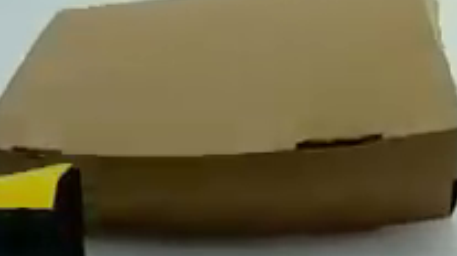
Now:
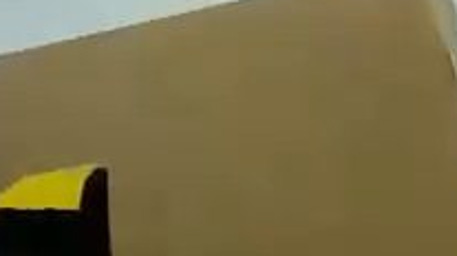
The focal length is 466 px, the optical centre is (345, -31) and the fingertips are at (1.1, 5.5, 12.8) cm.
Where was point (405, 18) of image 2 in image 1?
[400, 7]
